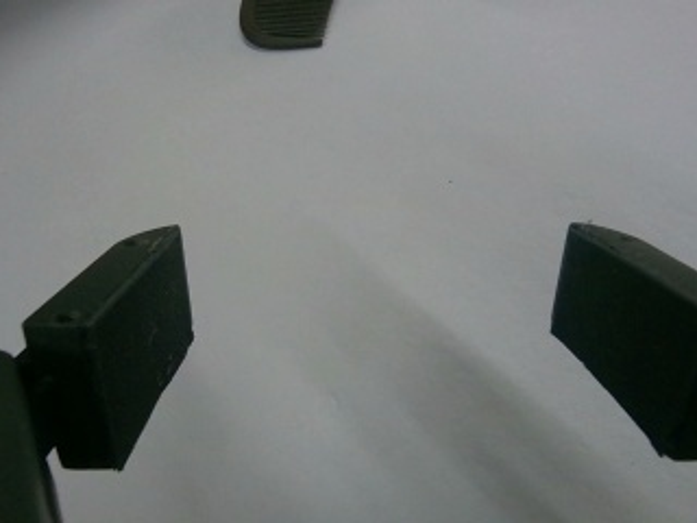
What's the z-distance of the point at (347, 473) from the camera?
a. 13.0 centimetres
b. 25.4 centimetres
a.
Please identify which of the point at (107, 70) and the point at (484, 430) is nearest the camera.
a. the point at (107, 70)
b. the point at (484, 430)
b.
Is the point at (129, 428) nearer to the camera than the point at (671, 234), or the other way round?
a. the point at (671, 234)
b. the point at (129, 428)
b.
